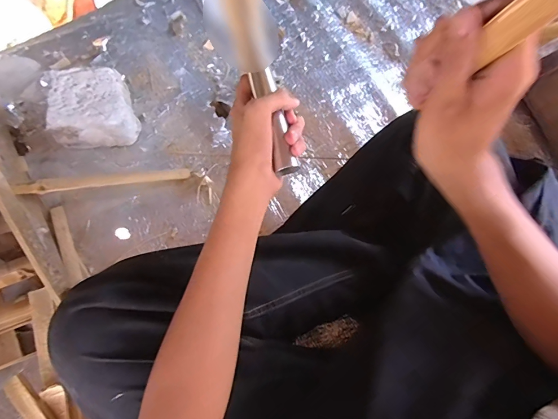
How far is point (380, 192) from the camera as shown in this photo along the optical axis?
476 mm

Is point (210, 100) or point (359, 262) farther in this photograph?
point (210, 100)

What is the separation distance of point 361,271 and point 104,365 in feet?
0.984

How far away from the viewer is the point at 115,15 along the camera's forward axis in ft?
2.406

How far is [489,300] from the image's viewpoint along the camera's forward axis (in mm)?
402

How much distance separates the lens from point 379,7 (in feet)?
2.442

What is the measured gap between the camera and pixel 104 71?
23.43 inches

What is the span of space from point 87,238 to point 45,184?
0.338ft

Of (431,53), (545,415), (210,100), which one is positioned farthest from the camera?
(210,100)

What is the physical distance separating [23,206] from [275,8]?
594 millimetres

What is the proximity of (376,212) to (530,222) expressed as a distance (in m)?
0.173

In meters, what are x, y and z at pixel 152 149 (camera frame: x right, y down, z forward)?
(-0.228, -0.107, 0.644)

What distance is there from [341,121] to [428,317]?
0.393 metres

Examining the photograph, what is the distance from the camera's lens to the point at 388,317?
385 millimetres

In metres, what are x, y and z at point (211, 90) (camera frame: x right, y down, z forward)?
(-0.129, -0.229, 0.686)

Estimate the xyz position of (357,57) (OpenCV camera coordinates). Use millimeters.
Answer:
(154, -298, 708)

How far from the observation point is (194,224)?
603 mm

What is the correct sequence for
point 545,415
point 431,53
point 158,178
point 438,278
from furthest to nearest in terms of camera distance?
point 158,178, point 438,278, point 545,415, point 431,53

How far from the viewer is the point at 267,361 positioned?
39.9 cm

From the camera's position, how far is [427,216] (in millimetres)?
449

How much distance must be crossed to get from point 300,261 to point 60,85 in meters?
0.489

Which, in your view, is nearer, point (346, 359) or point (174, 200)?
point (346, 359)

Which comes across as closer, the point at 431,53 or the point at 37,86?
the point at 431,53
